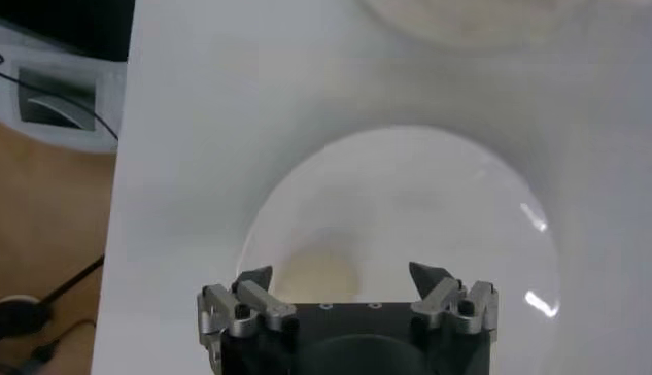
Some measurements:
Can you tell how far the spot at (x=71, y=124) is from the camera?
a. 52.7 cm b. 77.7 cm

b.

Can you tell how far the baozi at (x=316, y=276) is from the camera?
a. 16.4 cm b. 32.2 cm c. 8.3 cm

b.

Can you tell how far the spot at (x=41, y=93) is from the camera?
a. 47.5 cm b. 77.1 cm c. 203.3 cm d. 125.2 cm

b.

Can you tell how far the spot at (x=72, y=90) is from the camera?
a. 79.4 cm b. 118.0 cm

a.

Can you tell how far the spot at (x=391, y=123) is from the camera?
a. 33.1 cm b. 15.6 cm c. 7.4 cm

a.

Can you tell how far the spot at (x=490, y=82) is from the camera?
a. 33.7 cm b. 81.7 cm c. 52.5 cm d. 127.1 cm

a.

